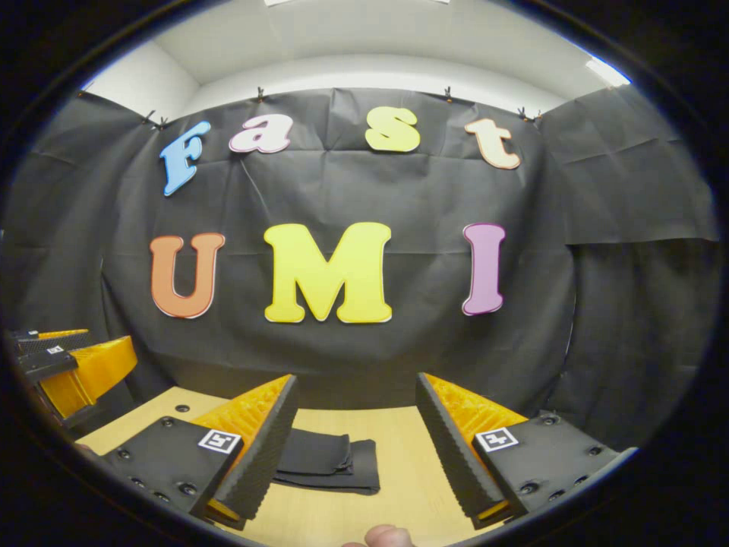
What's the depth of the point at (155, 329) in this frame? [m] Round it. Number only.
0.57
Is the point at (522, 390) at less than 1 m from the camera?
yes
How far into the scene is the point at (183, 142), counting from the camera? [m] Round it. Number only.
0.61
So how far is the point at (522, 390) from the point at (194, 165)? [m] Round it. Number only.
1.45
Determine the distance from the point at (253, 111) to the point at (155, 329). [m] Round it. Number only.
0.95
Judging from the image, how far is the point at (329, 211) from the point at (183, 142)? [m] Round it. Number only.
0.71
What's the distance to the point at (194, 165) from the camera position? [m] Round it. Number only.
0.63
